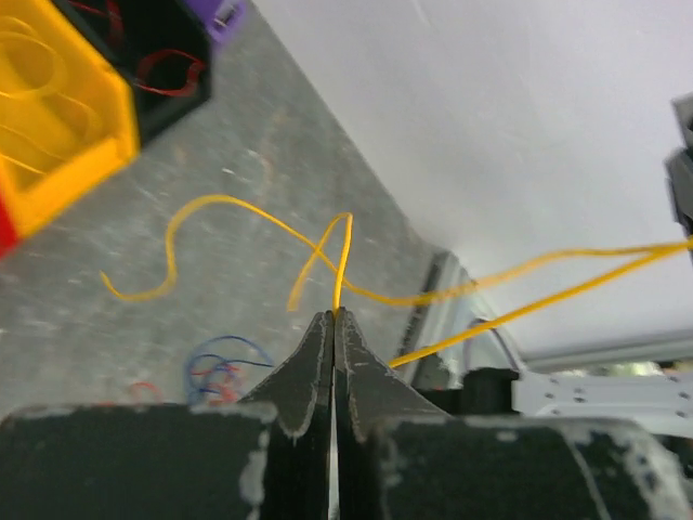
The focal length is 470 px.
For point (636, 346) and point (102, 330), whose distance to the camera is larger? point (636, 346)
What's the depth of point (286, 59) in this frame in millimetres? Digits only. 637
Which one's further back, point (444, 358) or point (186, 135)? point (444, 358)
